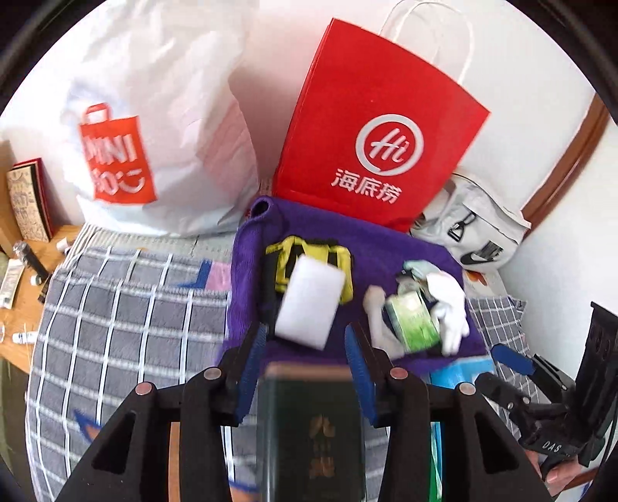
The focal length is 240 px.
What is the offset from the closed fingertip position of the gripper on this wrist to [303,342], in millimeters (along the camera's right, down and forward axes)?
(-1, 33, 80)

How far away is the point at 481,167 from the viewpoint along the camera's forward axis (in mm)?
381

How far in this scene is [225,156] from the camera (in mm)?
192

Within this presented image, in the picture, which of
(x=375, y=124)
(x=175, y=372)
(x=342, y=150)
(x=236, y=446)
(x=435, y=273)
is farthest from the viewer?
(x=435, y=273)

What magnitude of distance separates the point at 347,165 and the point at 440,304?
0.224 meters

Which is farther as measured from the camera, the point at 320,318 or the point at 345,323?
the point at 345,323

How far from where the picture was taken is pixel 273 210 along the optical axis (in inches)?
10.01

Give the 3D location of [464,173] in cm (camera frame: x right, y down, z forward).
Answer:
(25.8, -15.4, 29.9)

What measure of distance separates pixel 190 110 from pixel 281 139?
0.747ft

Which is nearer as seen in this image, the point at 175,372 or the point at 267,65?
the point at 175,372

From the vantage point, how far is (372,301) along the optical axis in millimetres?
272

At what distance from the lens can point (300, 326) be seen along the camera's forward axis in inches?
8.31

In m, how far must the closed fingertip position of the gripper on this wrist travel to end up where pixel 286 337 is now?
0.084

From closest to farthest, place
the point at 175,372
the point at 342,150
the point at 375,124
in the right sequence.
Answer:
the point at 175,372
the point at 375,124
the point at 342,150

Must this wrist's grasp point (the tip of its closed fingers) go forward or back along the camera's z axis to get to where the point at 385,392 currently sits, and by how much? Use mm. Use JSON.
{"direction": "back", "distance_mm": 60}

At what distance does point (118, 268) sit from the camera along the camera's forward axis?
0.676ft

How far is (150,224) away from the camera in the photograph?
218 mm

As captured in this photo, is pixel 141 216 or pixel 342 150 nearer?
pixel 141 216

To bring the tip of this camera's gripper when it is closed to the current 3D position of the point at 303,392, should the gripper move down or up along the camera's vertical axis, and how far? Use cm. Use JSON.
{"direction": "down", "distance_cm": 5.4}

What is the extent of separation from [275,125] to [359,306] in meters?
0.284

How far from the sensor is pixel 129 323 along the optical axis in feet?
0.608

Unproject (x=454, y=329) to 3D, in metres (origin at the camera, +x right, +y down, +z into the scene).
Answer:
(0.196, 0.081, 0.262)

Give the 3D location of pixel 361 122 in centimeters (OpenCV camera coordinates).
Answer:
(6.1, -15.7, 21.5)

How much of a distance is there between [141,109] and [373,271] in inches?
12.71

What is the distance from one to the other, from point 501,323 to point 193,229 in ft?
1.969

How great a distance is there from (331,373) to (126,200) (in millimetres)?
236

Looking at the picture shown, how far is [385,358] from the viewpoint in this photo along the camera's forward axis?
3.41 inches
